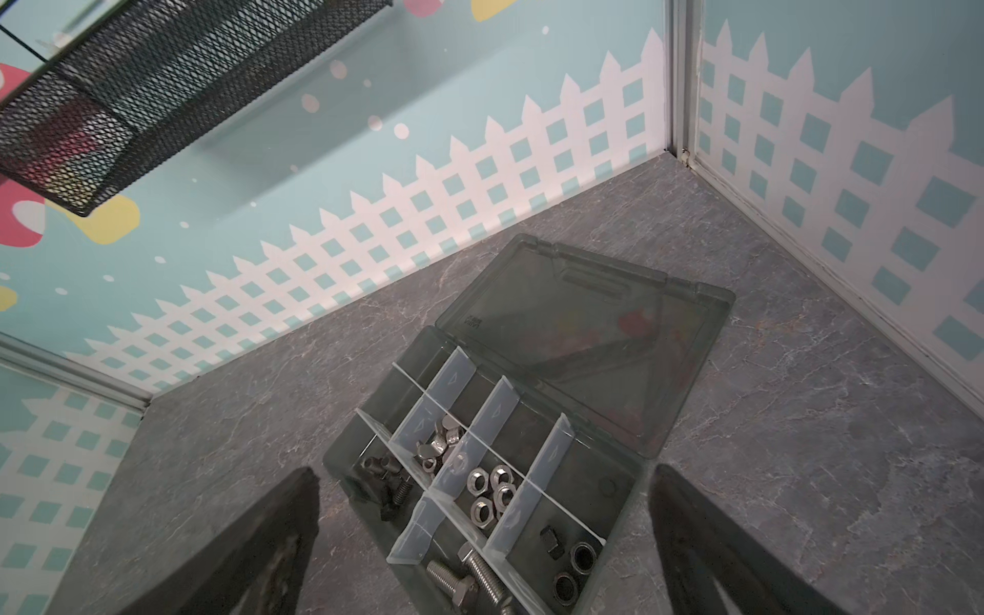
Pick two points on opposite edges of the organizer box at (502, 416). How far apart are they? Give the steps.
Actual span ≈ 29.7 cm
Edges: (394, 362), (636, 483)
Span in pixels = √((636 − 394)² + (483 − 362)²) = 271 px
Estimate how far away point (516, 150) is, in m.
0.545
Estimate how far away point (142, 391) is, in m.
0.772
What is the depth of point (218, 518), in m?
0.480
